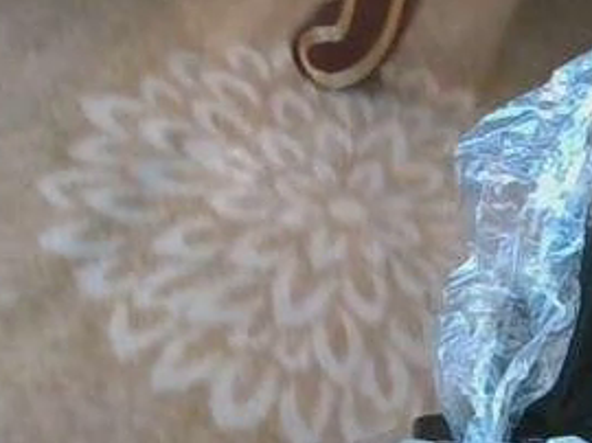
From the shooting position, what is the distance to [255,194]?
0.69m

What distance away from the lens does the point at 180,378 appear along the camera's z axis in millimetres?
569

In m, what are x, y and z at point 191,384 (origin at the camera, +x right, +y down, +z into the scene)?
(-0.065, 0.105, 0.568)

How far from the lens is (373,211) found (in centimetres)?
70.4

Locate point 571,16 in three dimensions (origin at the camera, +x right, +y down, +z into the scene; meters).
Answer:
(0.323, -0.242, 0.986)

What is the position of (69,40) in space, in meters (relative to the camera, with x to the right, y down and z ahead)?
(-0.191, -0.155, 0.778)

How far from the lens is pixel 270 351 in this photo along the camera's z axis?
1.953ft

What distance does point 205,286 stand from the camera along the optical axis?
62.4cm

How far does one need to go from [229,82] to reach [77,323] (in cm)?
28.4

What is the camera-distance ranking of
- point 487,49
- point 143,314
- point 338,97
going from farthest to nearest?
1. point 487,49
2. point 338,97
3. point 143,314

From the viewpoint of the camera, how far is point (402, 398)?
0.59 metres

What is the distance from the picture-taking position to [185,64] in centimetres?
78.5

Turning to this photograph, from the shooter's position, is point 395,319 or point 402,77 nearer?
point 395,319

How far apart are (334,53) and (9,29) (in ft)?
0.90

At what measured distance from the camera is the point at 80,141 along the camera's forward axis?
0.70m

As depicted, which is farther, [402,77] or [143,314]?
[402,77]

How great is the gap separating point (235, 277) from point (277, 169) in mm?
120

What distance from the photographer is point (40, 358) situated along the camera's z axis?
1.847 feet

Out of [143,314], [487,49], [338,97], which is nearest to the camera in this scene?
[143,314]

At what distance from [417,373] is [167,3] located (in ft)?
1.45

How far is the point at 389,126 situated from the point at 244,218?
0.606 ft

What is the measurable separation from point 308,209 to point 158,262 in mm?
128
